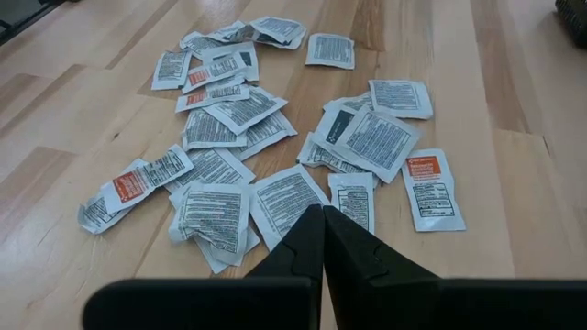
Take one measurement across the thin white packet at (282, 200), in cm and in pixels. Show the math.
Physical size ≈ 4.9 cm
Edges: (256, 222), (311, 179)
Size in pixels = sqrt((311 - 256)^2 + (222 - 179)^2) = 70 px
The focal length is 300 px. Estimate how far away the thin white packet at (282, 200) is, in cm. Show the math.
Depth = focal length * physical size / size in pixels = 300 * 4.9 / 70 = 21.0 cm
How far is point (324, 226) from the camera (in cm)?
8.6
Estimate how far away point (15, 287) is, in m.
0.17
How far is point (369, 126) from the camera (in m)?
0.22
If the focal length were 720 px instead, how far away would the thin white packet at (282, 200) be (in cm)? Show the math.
Depth = focal length * physical size / size in pixels = 720 * 4.9 / 70 = 50.4 cm
